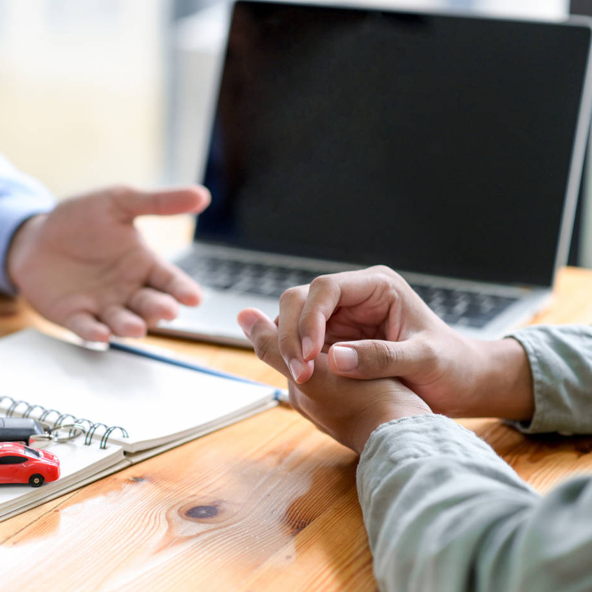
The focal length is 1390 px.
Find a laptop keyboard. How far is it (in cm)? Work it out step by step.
Position in the image: (289, 278)
Endpoints: (177, 264), (508, 306)
Size in pixels = √((508 − 177)² + (306 − 264)²) = 334 px
Physical size ≈ 27.2 cm
Distance from the camera = focal length × physical size / size in pixels = 1390 × 27.2 / 334 = 113.2 cm
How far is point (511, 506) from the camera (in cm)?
69.5
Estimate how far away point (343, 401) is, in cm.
83.7
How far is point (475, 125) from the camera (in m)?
1.098
